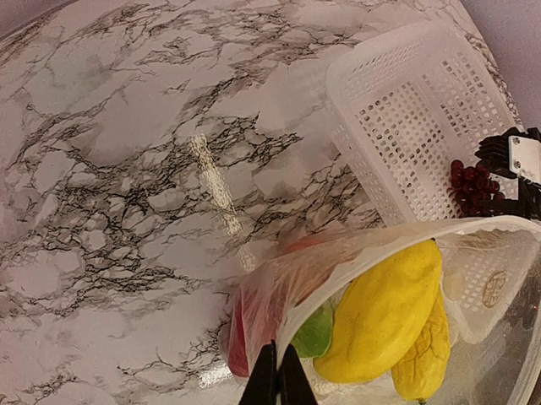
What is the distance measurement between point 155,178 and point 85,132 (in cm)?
10.4

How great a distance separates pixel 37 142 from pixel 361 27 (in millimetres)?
468

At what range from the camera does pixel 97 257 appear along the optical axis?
0.848ft

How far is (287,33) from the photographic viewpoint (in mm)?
330

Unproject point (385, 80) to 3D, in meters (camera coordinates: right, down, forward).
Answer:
(0.149, -0.174, 0.342)

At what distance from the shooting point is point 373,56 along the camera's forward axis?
9.65 inches

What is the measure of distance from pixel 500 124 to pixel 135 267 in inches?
19.75

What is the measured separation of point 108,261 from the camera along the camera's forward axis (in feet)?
0.857

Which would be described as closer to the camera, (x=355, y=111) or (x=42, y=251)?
(x=42, y=251)

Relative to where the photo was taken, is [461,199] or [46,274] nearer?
[46,274]

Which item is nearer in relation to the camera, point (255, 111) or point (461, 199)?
point (255, 111)

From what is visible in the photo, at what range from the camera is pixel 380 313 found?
0.150 metres

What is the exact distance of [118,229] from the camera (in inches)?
10.49

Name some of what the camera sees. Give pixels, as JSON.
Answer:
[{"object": "clear white-dotted plastic bag", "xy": [499, 270]}]

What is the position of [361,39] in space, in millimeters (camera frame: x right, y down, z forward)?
(127, -251, 360)

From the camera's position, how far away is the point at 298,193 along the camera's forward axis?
12.43 inches

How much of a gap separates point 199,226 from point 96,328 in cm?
16.6

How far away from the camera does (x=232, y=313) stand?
11.17 inches
